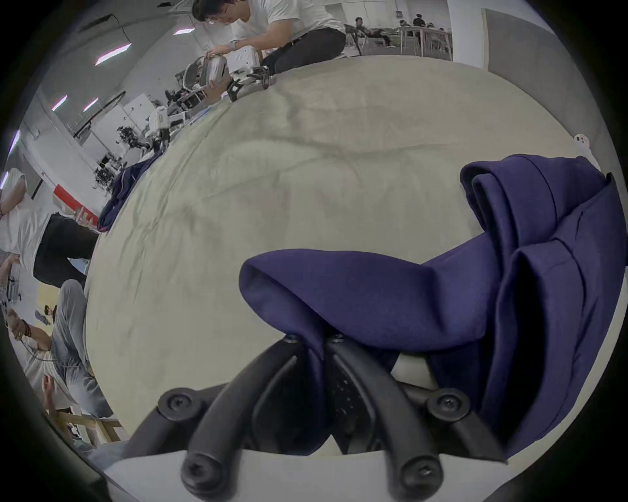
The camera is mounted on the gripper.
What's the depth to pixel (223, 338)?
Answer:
5.1 in.
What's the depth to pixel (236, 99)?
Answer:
19.0 in.
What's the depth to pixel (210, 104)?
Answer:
20.7 in.
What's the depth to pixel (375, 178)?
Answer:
6.1 in.
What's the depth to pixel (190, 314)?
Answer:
5.9 in.
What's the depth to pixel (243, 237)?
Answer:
6.5 in.
